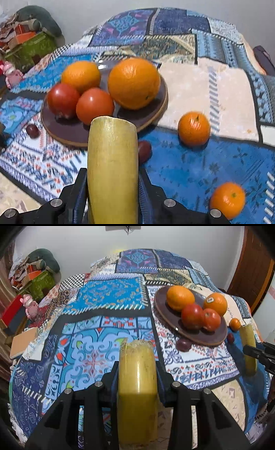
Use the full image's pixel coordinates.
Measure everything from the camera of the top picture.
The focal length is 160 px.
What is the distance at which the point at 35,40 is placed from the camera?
1206 mm

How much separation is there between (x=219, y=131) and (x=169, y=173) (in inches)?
3.26

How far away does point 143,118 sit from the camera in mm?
192

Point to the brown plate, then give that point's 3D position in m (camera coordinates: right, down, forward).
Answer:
(65, 132), at (-0.093, 0.025, 0.186)

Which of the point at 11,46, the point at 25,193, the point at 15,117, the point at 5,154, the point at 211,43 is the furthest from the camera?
the point at 11,46

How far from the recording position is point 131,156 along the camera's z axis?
0.103m

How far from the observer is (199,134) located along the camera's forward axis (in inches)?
5.96

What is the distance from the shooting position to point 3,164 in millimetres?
142

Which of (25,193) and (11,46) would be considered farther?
(11,46)

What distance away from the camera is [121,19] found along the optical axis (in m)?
0.554

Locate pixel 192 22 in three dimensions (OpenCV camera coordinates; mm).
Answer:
(207, -321, 473)

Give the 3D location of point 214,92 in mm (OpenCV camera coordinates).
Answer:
(114, -33, 212)

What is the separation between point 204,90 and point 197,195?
0.149 metres

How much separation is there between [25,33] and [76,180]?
166.9 centimetres

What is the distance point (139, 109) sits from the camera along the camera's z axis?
0.681ft

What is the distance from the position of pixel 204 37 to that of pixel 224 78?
10.82 inches

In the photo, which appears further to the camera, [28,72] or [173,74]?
[28,72]

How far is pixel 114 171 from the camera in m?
0.093
